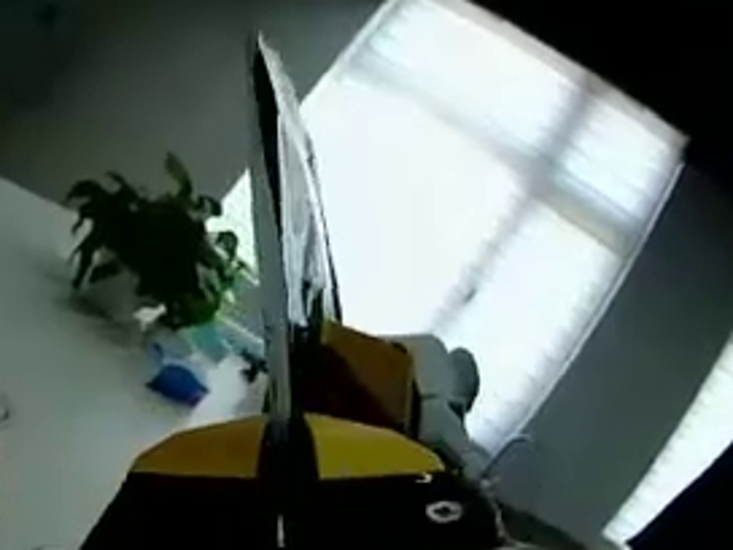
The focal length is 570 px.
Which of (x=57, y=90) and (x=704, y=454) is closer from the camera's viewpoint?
(x=704, y=454)

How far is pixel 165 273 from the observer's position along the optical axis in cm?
110.1

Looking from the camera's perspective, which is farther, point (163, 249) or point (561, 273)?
point (561, 273)

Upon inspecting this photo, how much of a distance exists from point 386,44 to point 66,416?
104.03 inches

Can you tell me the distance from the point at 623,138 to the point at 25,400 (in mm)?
2772

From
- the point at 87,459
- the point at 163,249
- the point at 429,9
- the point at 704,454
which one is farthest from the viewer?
the point at 429,9

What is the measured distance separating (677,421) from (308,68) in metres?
2.596

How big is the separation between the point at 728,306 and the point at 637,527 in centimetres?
111.1

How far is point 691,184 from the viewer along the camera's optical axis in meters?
2.521

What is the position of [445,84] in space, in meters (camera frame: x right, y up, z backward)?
(0.425, 0.947, -2.777)

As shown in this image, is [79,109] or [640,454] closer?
[640,454]

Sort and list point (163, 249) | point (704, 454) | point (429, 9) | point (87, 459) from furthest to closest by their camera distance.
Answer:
point (429, 9) → point (704, 454) → point (163, 249) → point (87, 459)

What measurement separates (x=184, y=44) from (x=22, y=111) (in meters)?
1.122

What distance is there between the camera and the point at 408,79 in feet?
9.181

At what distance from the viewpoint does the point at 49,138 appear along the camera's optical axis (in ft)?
9.392

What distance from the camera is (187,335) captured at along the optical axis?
1.260 meters

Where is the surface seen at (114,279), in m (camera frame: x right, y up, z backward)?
(-0.501, -0.021, -1.069)

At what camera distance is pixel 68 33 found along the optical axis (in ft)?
9.696

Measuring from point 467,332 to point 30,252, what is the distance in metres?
1.946

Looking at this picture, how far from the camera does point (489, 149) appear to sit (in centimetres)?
270.1

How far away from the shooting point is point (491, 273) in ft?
8.569

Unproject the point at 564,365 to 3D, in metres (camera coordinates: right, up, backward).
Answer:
(0.915, -0.440, -2.507)

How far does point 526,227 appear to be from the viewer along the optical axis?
2624 mm
